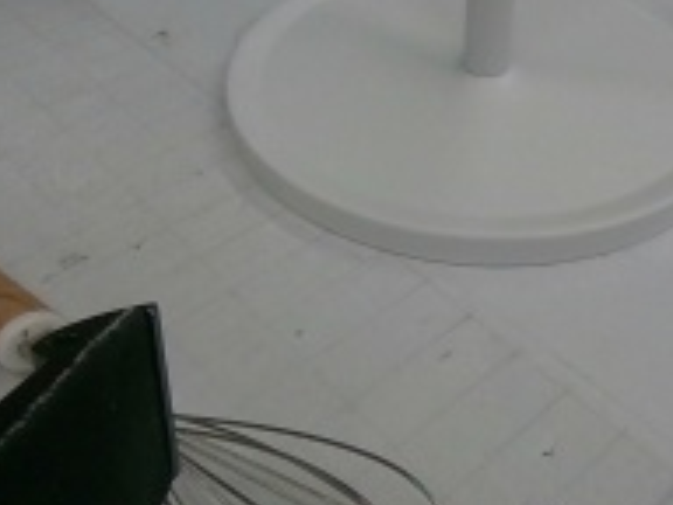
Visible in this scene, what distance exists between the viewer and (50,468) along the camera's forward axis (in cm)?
7.0

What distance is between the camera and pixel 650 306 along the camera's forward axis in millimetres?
227

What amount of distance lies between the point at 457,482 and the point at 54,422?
14.0 centimetres

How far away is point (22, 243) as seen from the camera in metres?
0.271

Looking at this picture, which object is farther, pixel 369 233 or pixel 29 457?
pixel 369 233

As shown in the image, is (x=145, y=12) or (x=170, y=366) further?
(x=145, y=12)

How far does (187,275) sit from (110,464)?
0.178m

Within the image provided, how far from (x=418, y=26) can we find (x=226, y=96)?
8.9 cm

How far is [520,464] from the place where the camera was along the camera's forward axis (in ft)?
0.632

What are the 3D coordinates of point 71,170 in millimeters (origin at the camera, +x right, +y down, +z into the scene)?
(-96, -30, 299)

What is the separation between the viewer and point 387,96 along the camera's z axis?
301 millimetres

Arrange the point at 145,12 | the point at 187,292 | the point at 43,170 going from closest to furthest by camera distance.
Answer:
the point at 187,292
the point at 43,170
the point at 145,12

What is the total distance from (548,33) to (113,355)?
29.2cm

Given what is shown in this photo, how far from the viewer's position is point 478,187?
0.257 meters

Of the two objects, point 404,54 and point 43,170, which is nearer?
point 43,170

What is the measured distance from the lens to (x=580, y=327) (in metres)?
0.223

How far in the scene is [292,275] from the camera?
0.250 metres

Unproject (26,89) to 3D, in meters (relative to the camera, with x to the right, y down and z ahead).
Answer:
(-0.127, -0.067, 0.340)

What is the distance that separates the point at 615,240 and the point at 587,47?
0.113 m

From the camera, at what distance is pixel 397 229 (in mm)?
247

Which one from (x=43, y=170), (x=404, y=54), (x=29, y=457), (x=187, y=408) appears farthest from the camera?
(x=404, y=54)

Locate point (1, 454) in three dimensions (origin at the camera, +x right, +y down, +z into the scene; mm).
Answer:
(-27, 16, 64)
